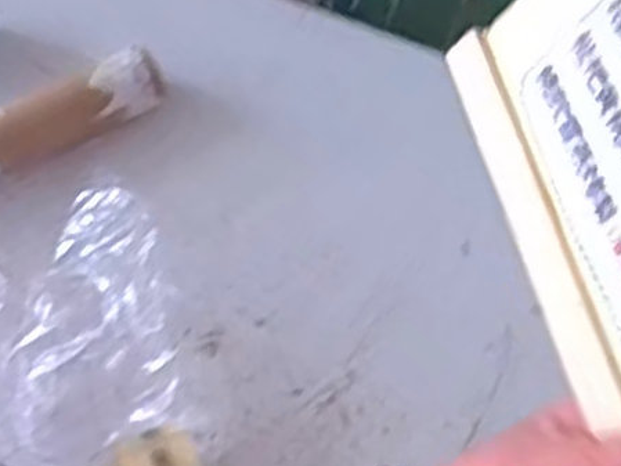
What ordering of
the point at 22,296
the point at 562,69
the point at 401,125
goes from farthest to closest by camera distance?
the point at 401,125 → the point at 22,296 → the point at 562,69

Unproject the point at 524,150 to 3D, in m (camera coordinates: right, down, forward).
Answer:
(0.087, -0.034, 0.429)

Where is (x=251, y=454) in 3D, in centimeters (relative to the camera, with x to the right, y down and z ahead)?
(-3.9, 14.3, 68.0)

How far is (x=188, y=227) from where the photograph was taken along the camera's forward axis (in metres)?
0.732

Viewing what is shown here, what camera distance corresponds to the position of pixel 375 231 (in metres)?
0.765

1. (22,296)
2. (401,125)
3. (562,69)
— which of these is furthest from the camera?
(401,125)

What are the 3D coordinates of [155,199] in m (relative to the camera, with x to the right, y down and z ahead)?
(-0.111, -0.024, 0.734)

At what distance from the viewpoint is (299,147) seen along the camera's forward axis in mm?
790

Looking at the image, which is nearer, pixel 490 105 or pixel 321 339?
pixel 490 105

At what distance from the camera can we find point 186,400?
681 mm

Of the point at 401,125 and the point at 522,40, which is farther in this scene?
the point at 401,125

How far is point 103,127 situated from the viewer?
2.446ft

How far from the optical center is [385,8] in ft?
3.209

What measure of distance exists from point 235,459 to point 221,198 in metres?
0.188

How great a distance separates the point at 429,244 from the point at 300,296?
0.343ft

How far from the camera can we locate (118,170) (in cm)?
73.5

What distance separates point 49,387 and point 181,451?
117 millimetres

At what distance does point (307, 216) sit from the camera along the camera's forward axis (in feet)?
2.506

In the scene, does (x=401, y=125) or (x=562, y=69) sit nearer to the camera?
(x=562, y=69)

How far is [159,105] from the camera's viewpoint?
0.763 metres

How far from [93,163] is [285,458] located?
247 mm

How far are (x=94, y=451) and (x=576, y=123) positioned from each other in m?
0.390

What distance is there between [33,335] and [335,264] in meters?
0.220
